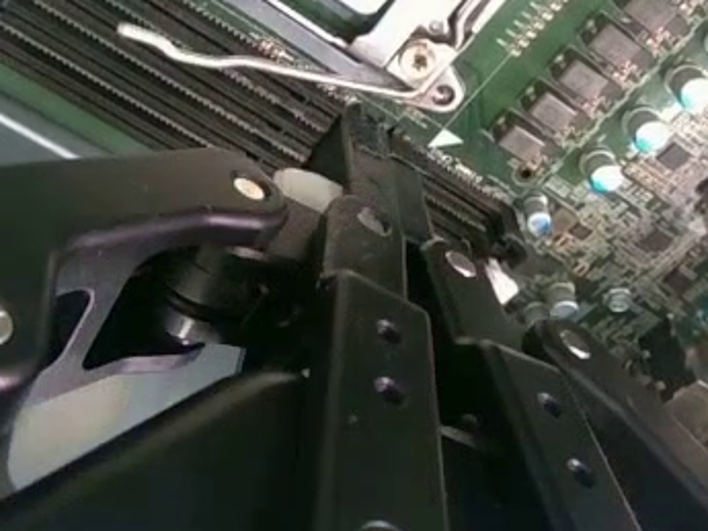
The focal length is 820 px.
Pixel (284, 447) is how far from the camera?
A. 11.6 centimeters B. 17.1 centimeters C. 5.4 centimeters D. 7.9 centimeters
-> D.
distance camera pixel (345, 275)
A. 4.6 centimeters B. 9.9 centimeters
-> B.
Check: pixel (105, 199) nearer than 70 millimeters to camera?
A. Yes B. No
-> B.
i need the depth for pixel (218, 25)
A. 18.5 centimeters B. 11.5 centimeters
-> A.
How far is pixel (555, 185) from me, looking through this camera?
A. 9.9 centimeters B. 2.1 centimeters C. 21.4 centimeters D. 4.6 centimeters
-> C.
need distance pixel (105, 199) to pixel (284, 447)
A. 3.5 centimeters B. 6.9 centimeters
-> A.
